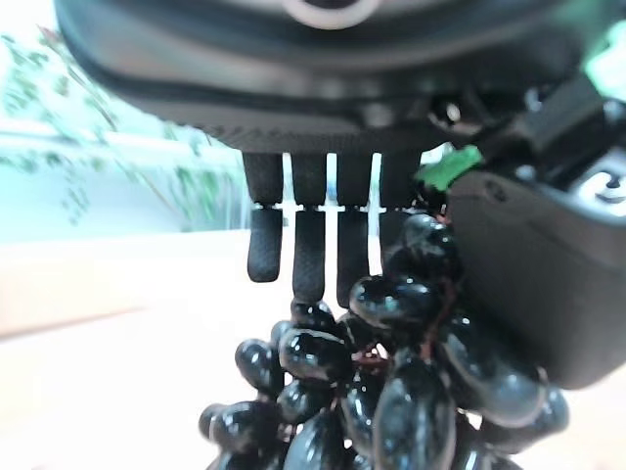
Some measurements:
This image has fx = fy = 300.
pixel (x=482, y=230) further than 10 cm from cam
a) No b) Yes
a)
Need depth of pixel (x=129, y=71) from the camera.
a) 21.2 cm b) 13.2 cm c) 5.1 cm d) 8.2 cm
c)
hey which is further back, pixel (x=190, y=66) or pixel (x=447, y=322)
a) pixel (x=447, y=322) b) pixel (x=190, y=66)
a)
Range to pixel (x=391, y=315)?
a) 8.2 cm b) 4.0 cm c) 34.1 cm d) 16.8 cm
a)
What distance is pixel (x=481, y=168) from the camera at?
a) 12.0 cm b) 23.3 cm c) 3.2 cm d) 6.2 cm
d)
